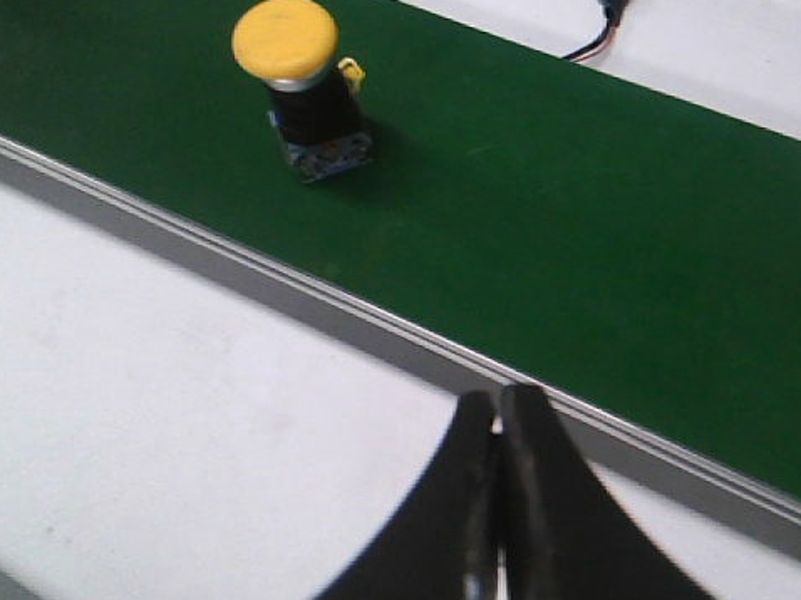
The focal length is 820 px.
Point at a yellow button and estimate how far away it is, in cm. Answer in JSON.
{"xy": [285, 39], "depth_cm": 28.2}
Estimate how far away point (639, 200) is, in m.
0.345
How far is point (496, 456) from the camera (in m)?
0.094
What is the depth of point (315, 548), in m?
0.348
